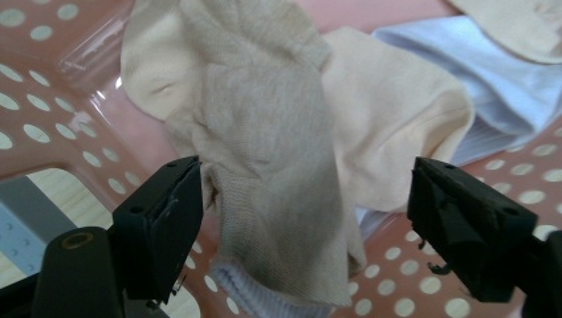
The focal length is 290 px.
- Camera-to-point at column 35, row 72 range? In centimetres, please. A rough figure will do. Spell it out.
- thirteen centimetres
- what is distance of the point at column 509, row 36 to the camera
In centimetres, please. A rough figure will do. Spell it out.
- seventeen centimetres
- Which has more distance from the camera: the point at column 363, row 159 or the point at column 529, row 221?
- the point at column 363, row 159
